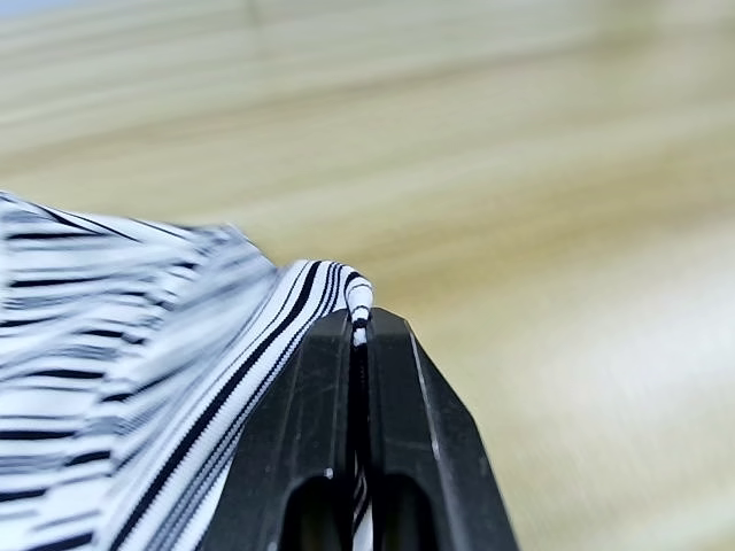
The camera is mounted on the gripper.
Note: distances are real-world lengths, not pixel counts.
Measured point to point, point [117, 313] and point [91, 401] are 0.035 m apart.
distance from point [531, 433] to point [18, 340] is roughly 0.183 m
Point [22, 482] sits 0.097 m from the camera.
From the viewpoint of this photo, point [509, 404] is 0.111 m away.
The estimated depth of point [18, 340] from the camera is 0.129 m.
From the lens, point [531, 433] is about 0.105 m away.
Judging by eye, point [91, 401] is 0.113 m from the camera.
The distance from the camera to point [117, 313] is 0.134 m.
